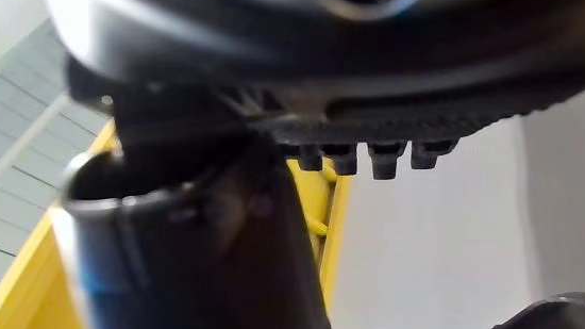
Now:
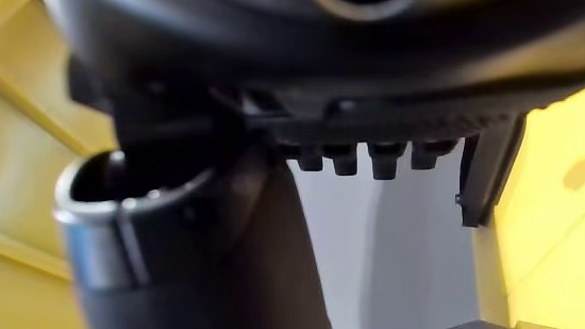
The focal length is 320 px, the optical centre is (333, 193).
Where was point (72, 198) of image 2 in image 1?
on the gripper
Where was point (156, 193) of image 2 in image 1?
on the gripper
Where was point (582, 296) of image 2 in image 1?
out of view
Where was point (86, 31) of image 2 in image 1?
moved
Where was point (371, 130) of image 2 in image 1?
on the gripper
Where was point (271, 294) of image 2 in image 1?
on the gripper
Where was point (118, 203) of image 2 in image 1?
on the gripper
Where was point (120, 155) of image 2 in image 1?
on the gripper
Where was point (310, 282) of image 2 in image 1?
on the gripper
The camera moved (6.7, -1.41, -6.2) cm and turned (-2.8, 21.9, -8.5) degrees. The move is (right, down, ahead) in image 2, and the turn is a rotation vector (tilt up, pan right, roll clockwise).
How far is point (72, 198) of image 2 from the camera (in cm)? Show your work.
In image 1: it moves with the camera, so can't triangulate
Estimated depth ~ 4.6 cm
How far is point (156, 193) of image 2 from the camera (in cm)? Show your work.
In image 1: it moves with the camera, so can't triangulate
Estimated depth ~ 4.8 cm
